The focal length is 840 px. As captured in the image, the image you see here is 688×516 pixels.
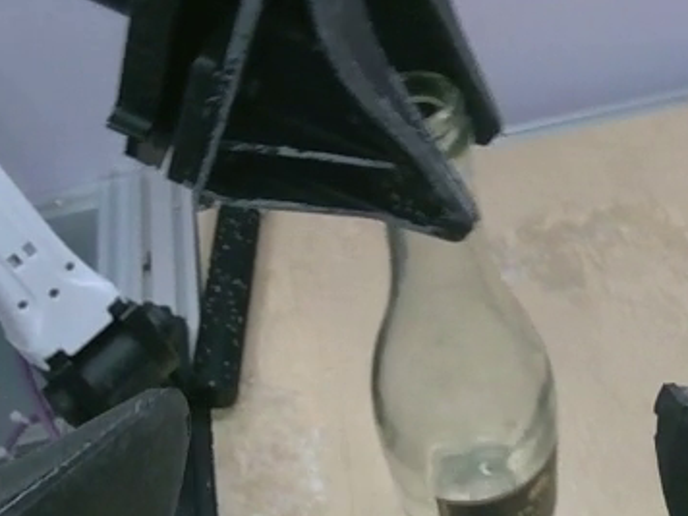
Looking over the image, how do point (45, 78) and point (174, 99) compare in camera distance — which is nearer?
point (174, 99)

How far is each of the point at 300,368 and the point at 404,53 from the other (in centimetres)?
46.0

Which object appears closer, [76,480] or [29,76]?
[76,480]

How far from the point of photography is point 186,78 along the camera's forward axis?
21.3 centimetres

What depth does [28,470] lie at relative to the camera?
0.339 ft

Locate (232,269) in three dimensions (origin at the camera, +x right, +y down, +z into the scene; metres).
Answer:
(-0.092, 0.010, 0.716)

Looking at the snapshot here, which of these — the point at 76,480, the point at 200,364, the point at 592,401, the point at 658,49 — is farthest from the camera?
the point at 658,49

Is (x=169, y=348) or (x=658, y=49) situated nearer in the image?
(x=169, y=348)

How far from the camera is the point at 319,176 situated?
0.769ft

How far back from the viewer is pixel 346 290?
28.34 inches

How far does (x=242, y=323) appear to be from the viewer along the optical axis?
0.688 m

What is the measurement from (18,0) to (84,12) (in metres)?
0.049

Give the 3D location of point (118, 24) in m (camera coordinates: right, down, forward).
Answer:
(-0.186, -0.194, 0.730)

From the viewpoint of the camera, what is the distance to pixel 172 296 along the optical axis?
73.9cm

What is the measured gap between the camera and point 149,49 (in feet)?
0.651

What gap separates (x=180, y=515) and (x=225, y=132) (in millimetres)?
449

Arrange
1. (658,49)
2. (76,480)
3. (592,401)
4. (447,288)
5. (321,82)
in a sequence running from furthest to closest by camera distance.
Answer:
(658,49) → (592,401) → (447,288) → (321,82) → (76,480)

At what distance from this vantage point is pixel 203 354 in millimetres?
671

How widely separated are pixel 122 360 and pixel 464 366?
11.79 inches

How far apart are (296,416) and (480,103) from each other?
1.427 feet

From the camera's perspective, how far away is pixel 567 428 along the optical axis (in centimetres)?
60.3

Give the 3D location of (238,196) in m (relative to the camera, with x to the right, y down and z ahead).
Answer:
(-0.028, -0.017, 0.234)

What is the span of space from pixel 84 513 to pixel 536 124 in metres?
0.776
